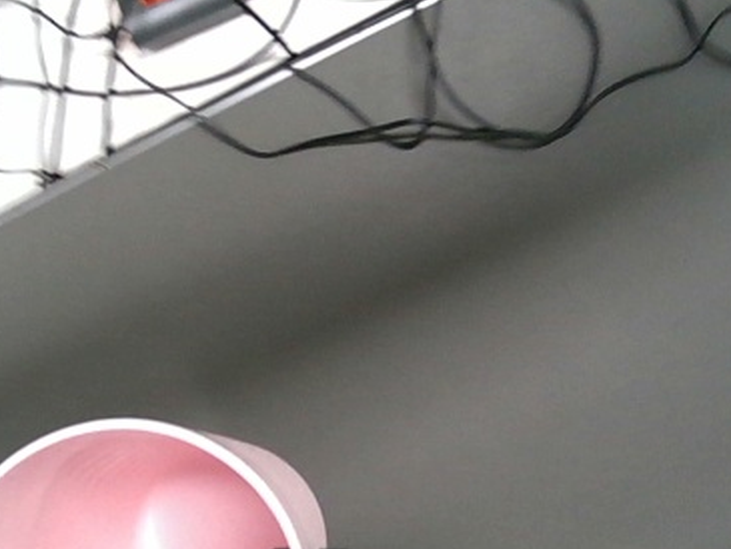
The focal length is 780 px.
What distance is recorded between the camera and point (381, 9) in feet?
1.976

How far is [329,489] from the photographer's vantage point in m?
0.564

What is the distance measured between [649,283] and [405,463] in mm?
226

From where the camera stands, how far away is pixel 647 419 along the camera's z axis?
571 mm

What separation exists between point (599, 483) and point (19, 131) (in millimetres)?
512

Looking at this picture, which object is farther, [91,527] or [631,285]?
[631,285]

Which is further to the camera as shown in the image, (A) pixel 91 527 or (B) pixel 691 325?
(B) pixel 691 325

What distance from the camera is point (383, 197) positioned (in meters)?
0.588

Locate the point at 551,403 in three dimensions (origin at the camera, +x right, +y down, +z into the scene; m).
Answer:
(0.138, 0.096, 0.572)

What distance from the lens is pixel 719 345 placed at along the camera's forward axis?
0.577 metres

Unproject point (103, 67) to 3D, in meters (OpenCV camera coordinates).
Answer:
(-0.201, -0.158, 0.598)

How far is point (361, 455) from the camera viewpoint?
56.7cm

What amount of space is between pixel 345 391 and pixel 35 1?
38.2 cm

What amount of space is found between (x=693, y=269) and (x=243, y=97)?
0.362 metres

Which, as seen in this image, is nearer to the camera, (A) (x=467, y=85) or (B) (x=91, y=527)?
(B) (x=91, y=527)

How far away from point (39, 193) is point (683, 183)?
487mm

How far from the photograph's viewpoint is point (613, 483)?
1.858ft

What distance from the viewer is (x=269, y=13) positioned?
60.2 centimetres

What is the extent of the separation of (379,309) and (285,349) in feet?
0.250

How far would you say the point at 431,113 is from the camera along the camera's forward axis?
59.4 centimetres

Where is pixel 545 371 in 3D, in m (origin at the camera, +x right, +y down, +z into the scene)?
(0.133, 0.073, 0.575)
